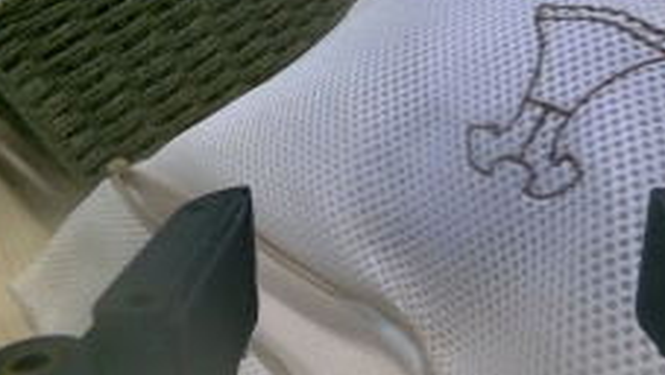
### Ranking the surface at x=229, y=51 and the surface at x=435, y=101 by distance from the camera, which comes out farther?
Probably the surface at x=229, y=51.

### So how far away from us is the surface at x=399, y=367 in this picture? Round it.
Around 22 cm.

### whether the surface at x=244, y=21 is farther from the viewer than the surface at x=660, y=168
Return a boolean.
true

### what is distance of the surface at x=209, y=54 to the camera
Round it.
About 38 cm.

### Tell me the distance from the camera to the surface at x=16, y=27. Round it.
32 cm from the camera.

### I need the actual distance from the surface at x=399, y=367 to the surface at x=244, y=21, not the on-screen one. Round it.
25 cm or so.

